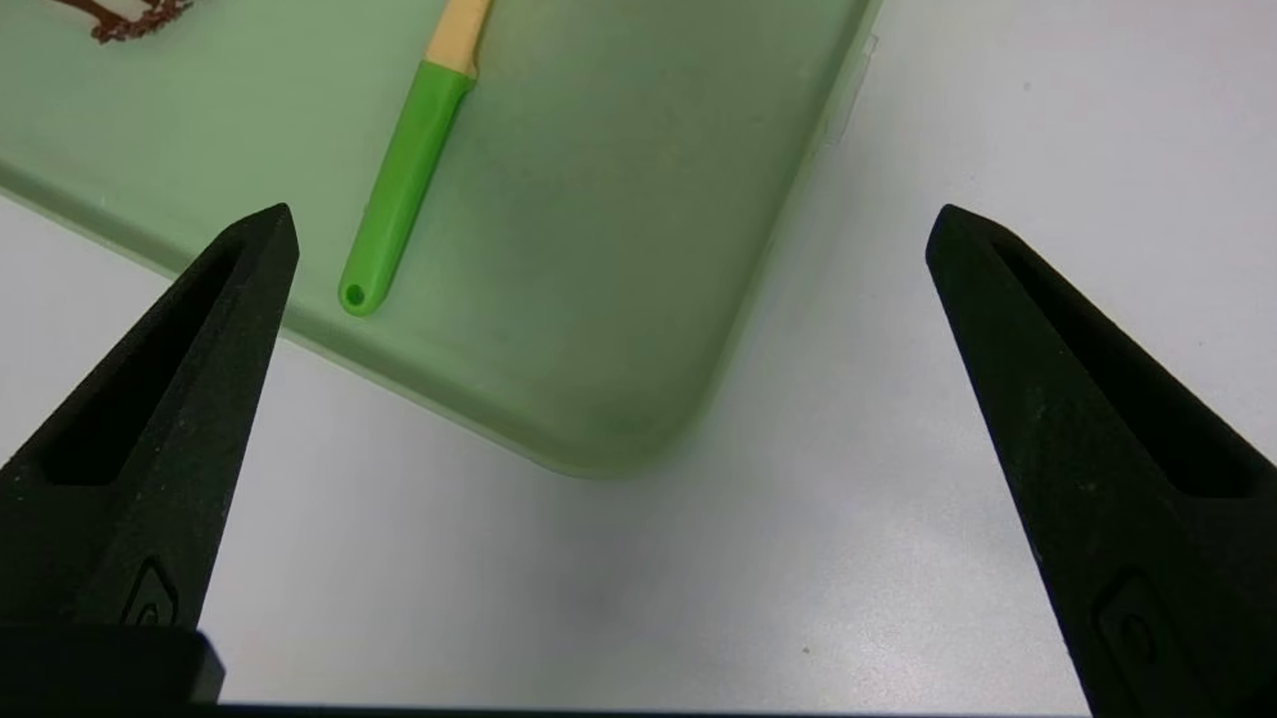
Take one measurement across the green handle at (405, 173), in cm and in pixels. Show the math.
Real size ≈ 7.7 cm
Opposite edges: (349, 311), (448, 69)
Apparent size = √((448 − 349)² + (311 − 69)²) = 261 px
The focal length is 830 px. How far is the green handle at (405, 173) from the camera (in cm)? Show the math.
Distance = focal length × real size ÷ apparent size = 830 × 7.7 ÷ 261 = 24.5 cm
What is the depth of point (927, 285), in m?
0.22
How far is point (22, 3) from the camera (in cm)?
29.7
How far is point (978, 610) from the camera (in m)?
0.21
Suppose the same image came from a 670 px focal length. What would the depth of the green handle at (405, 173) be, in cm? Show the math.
Distance = focal length × real size ÷ apparent size = 670 × 7.7 ÷ 261 = 19.8 cm
